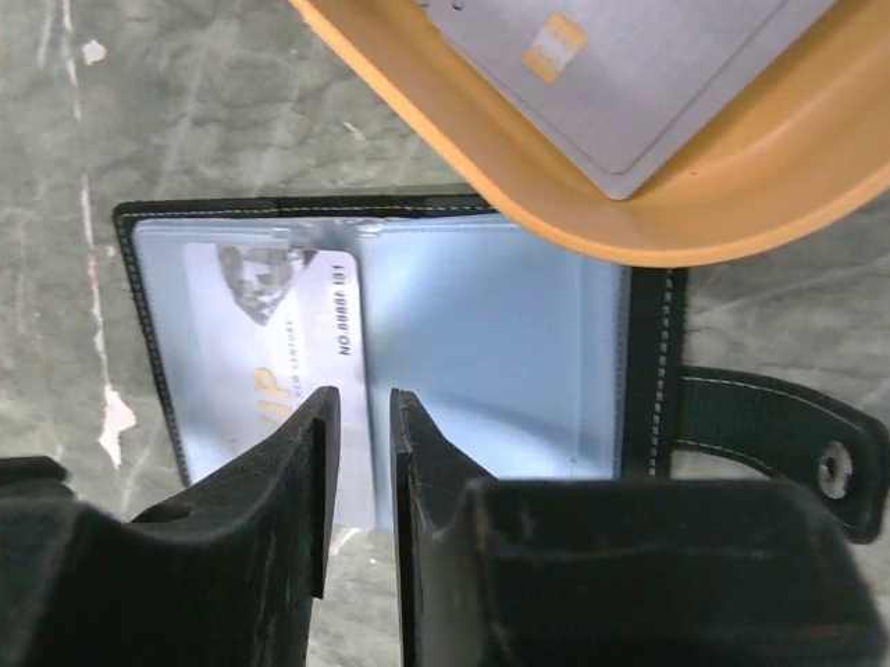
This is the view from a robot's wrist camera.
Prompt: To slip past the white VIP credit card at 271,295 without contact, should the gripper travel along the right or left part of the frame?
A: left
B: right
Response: B

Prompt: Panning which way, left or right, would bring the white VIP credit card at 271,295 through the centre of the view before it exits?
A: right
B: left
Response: B

